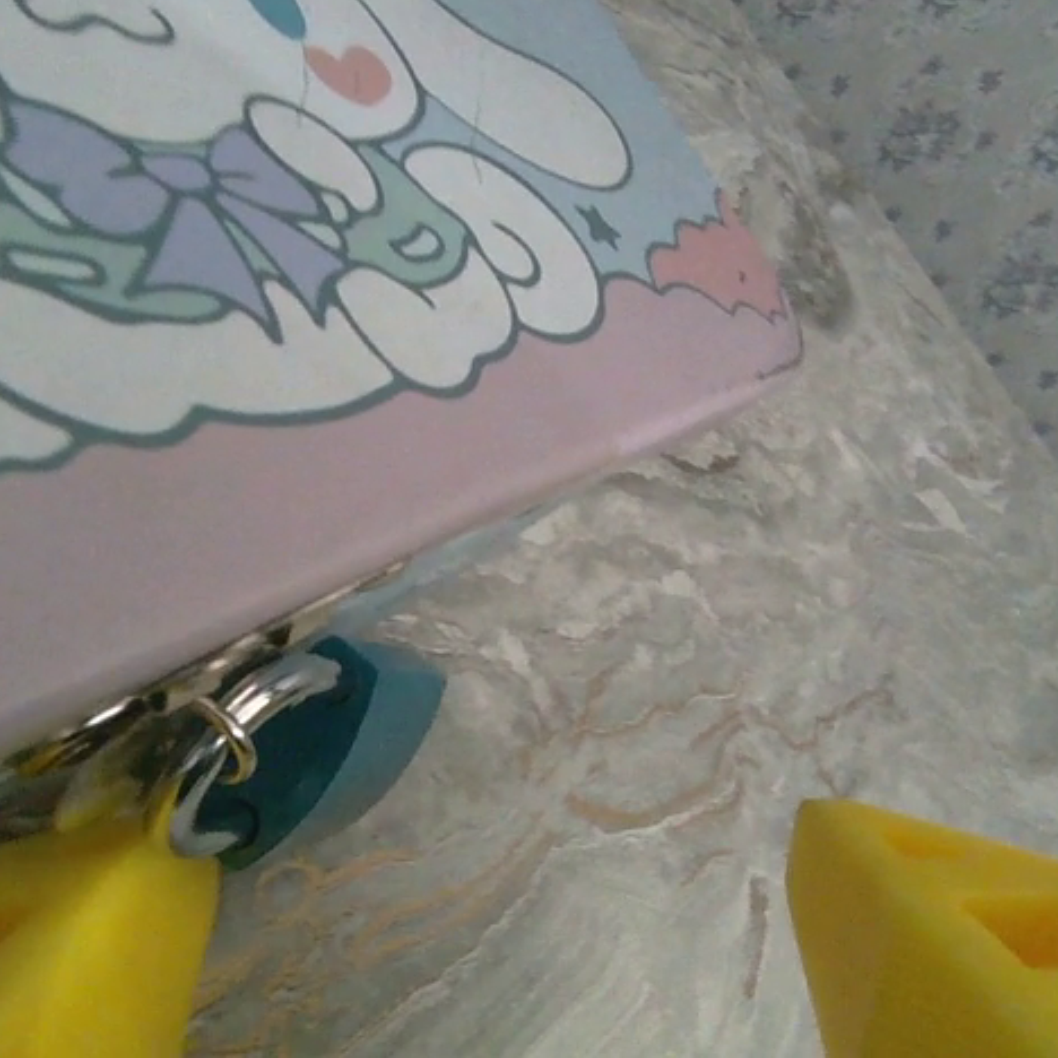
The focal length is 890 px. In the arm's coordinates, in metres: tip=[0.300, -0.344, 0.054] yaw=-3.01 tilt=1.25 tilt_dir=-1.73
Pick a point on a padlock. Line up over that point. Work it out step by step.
Padlock: at (319, 753)
Where the gripper would land: (296, 919)
Offset right in the picture ≈ -0.018 m (as if seen from straight overhead; perspective puts the point's pixel right of the landing spot)
Offset up in the picture ≈ 0.005 m
Picture right, in the arm's axes = (cos(yaw), sin(yaw)) = (cos(-3.01), sin(-3.01)) = (-0.991, -0.131)
Picture up, in the arm's axes = (-sin(yaw), cos(yaw)) = (0.131, -0.991)
Move = offset right × picture right + offset up × picture up = -0.018 × (-0.991, -0.131) + 0.005 × (0.131, -0.991) = (0.018, -0.003) m
Target = tip + move = (0.300, -0.344) + (0.018, -0.003) = (0.318, -0.347) m
Length of the move = √(0.018² + (-0.003)²) = 0.018 m
Lined up to begin with (within 0.02 m)? 0.018 < 0.02, so yes
